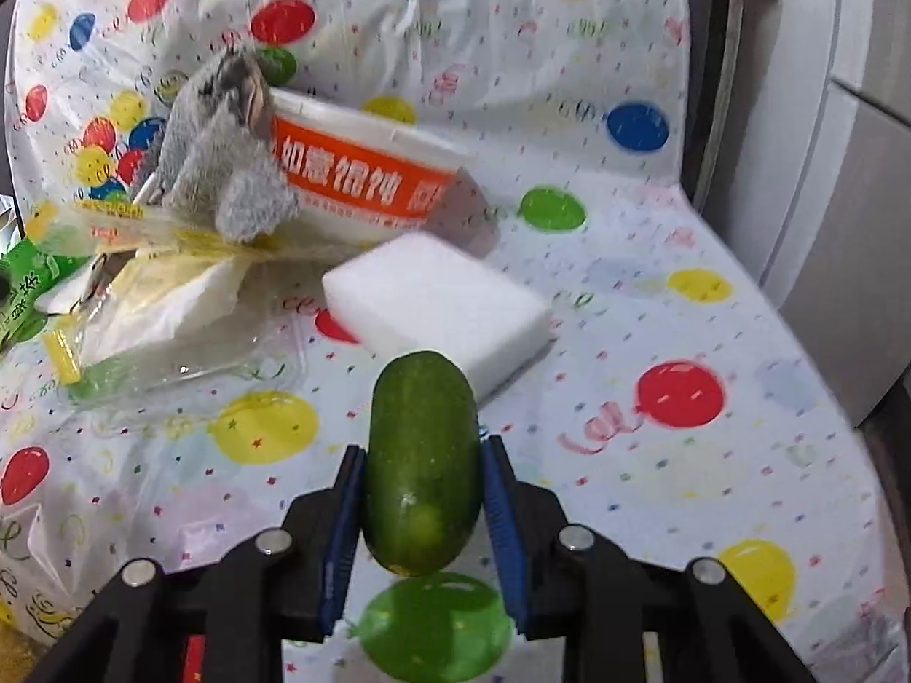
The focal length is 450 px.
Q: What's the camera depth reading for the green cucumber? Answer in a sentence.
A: I'd estimate 10 centimeters.
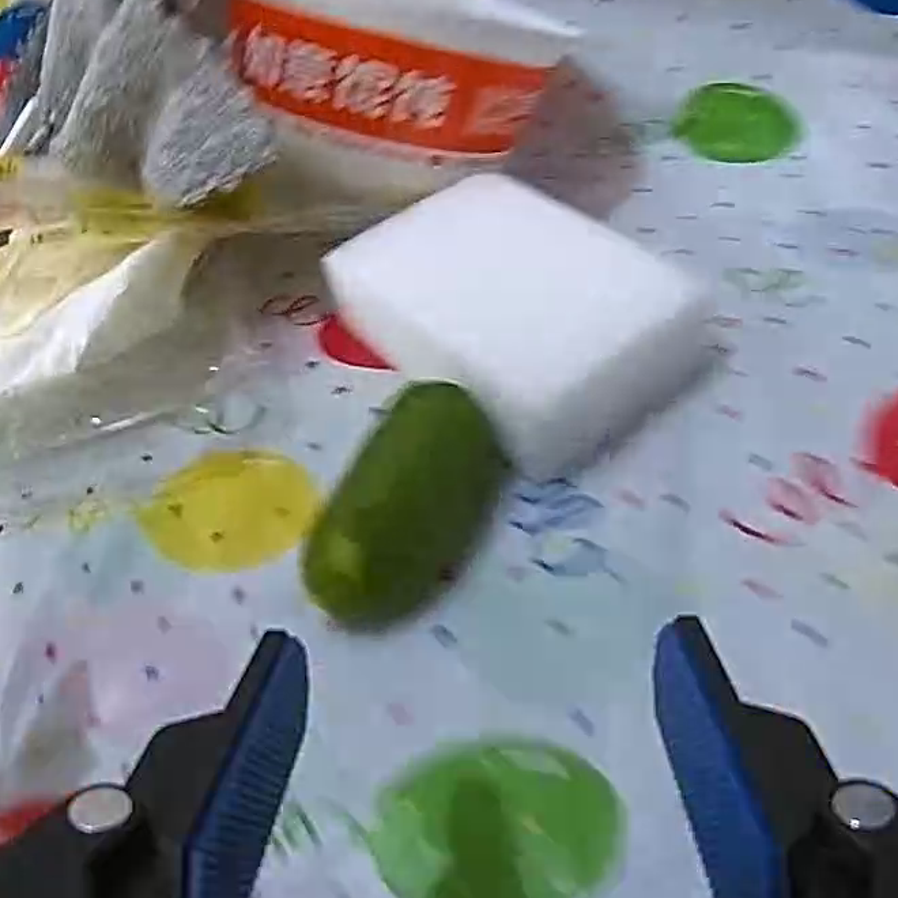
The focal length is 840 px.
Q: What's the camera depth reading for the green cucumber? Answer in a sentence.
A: I'd estimate 19 centimeters.
